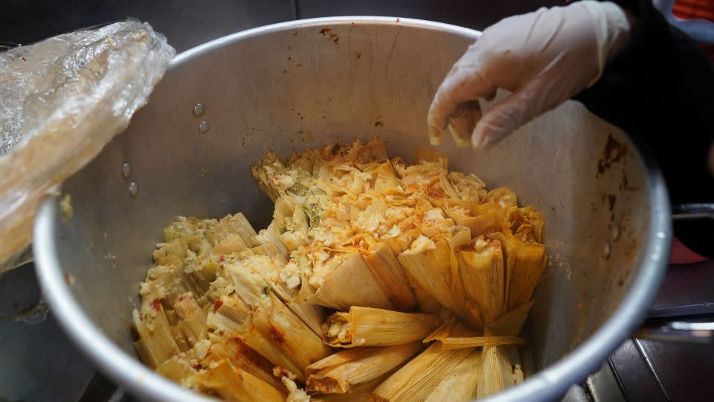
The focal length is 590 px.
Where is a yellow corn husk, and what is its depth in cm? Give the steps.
Pixel: (357, 367)
Edge pixels: (308, 382), (422, 346)
Size in the image = sqrt((422 - 308)^2 + (382 - 346)^2) = 120 px
Real size ≈ 10.0 cm
Distance from the camera = focal length * real size / size in the image = 590 * 10.0 / 120 = 49.2 cm
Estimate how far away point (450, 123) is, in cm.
47.8
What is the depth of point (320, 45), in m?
0.58
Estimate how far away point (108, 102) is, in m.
0.43
